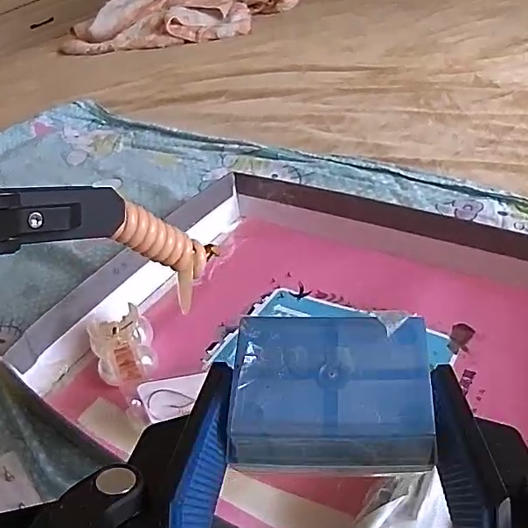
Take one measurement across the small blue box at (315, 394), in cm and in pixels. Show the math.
Real size ≈ 3.9 cm
Edges: (232, 394), (430, 394)
Apparent size = 430 - 232 = 198 px
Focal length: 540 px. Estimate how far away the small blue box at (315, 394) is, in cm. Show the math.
Depth = focal length × real size / apparent size = 540 × 3.9 / 198 = 10.6 cm
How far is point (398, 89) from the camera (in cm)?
62.9
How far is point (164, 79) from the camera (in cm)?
75.9
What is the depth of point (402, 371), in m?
0.102
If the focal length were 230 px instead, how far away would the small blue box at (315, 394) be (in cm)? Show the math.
Depth = focal length × real size / apparent size = 230 × 3.9 / 198 = 4.5 cm
